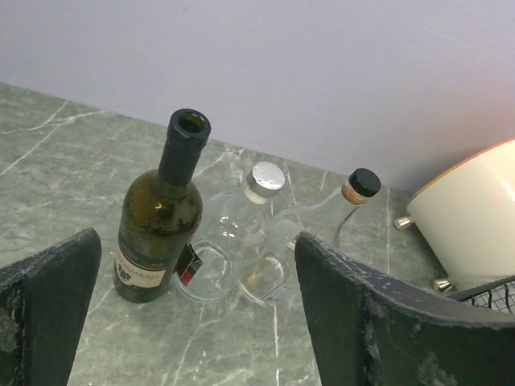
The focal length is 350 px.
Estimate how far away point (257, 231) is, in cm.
38.0
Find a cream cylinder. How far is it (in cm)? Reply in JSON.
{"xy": [490, 218], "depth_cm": 49.2}
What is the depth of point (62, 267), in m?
0.11
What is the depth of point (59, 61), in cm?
56.3
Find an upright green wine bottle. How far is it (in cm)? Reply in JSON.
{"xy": [161, 226], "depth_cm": 30.6}
